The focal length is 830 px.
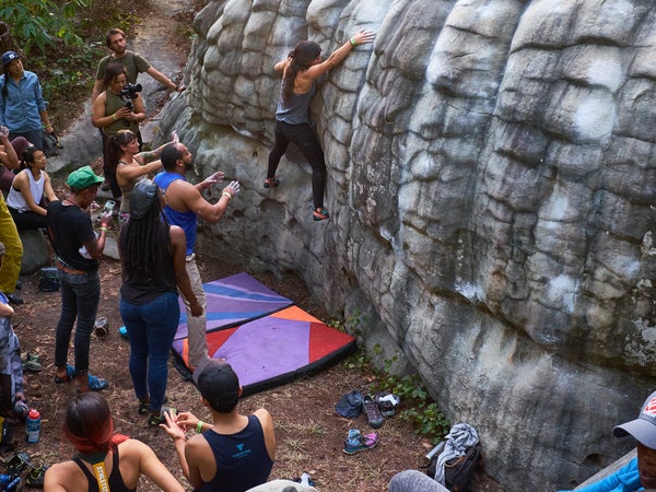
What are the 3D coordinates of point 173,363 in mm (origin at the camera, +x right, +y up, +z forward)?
(-1433, -1088, 7641)

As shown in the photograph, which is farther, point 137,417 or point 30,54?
point 30,54

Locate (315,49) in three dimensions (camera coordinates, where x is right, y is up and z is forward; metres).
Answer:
(-0.12, 1.86, 7.84)

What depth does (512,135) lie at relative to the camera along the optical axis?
571cm

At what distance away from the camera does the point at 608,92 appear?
5167mm

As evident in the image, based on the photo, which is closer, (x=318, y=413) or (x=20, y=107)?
(x=318, y=413)

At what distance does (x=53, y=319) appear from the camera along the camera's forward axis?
328 inches

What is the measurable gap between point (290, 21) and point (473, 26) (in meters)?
3.30

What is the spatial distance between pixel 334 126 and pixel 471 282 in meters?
2.41

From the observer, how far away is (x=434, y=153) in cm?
636

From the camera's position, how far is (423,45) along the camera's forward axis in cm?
653

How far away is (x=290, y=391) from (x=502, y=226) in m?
2.58

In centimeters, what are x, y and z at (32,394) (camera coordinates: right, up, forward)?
(-247, -124, 688)

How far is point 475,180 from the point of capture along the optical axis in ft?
20.1

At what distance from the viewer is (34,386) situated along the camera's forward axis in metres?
7.00

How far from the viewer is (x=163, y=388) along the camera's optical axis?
6.51 metres

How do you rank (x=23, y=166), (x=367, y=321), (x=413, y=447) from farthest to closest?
1. (x=23, y=166)
2. (x=367, y=321)
3. (x=413, y=447)

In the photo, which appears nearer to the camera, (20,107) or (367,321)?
(367,321)

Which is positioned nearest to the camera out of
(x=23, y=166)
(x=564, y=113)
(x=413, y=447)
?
(x=564, y=113)

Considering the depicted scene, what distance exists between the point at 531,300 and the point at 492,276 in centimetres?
38

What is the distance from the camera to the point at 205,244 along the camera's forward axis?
10.3 meters

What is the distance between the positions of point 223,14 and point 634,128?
6210 millimetres

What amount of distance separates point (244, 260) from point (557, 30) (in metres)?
5.40
